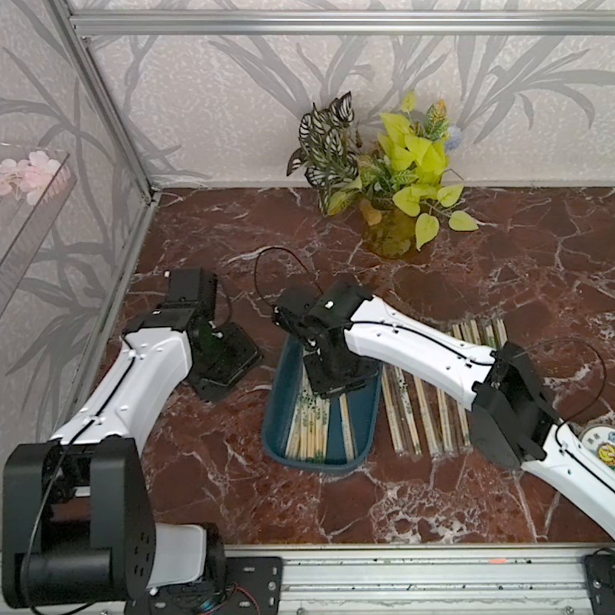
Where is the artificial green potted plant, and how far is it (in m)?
(396, 183), 0.929 m
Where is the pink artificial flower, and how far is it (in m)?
(40, 179), 0.770 m
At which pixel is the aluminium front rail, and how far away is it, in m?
(532, 589), 0.761 m
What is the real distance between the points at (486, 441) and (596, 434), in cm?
25.7
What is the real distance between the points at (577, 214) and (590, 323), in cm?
26.7
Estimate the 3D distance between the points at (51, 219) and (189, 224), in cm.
41.7
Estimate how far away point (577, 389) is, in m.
0.935
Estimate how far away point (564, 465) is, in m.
0.641
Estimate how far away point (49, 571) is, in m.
0.420
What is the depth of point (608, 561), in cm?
76.5
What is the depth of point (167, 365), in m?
0.578
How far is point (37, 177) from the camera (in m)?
0.771
